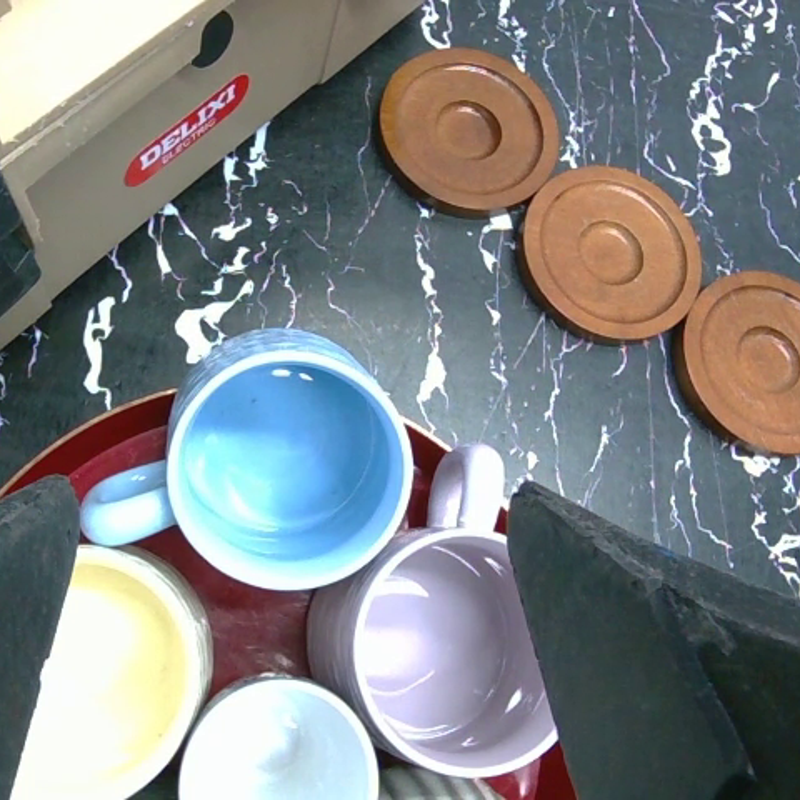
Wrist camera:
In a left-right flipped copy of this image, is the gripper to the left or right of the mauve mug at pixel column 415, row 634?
right
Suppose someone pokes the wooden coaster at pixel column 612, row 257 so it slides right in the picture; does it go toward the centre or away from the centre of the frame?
away from the centre
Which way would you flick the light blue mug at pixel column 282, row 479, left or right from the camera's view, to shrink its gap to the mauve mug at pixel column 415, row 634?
right
